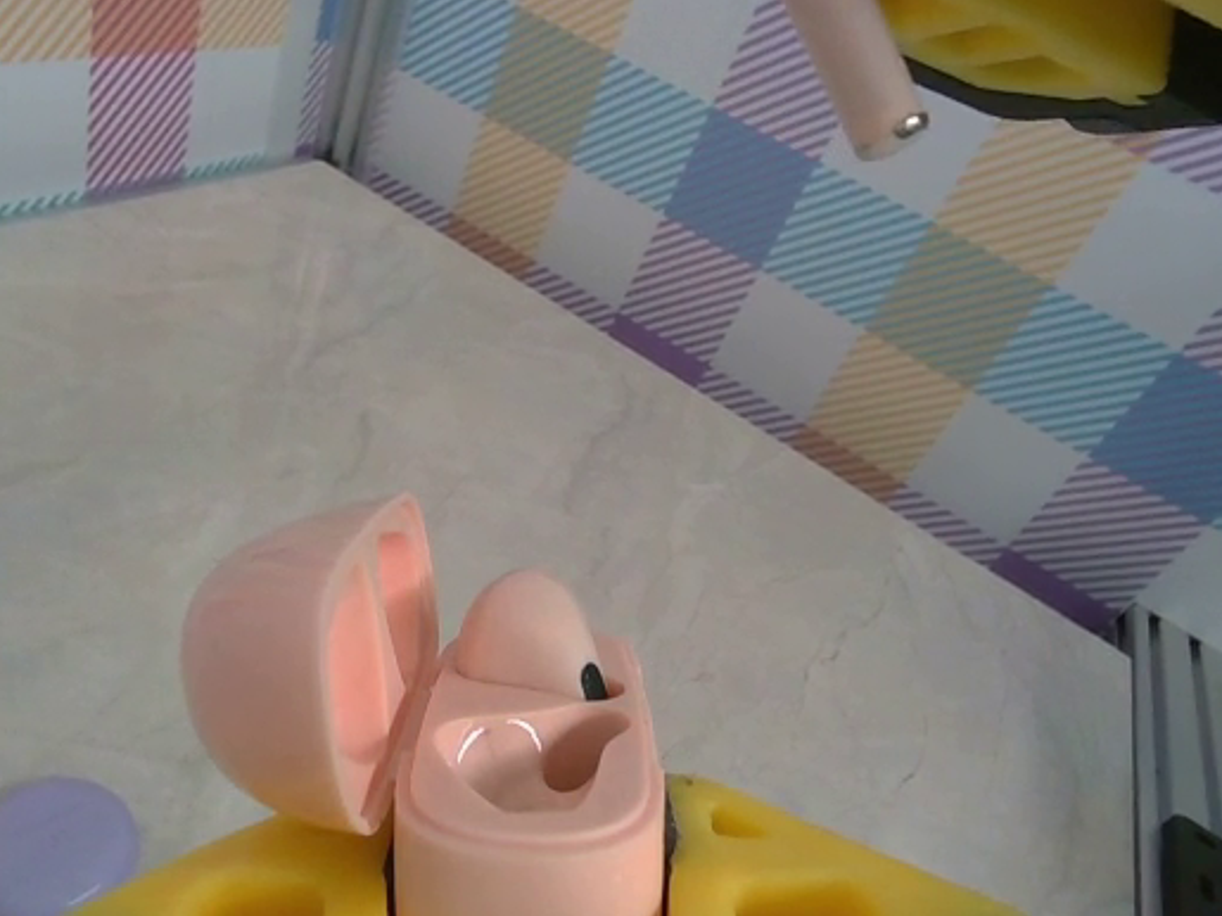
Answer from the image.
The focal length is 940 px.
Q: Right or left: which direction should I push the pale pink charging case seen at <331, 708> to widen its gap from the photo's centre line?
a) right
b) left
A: b
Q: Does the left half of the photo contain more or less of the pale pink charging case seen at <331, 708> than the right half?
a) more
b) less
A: a
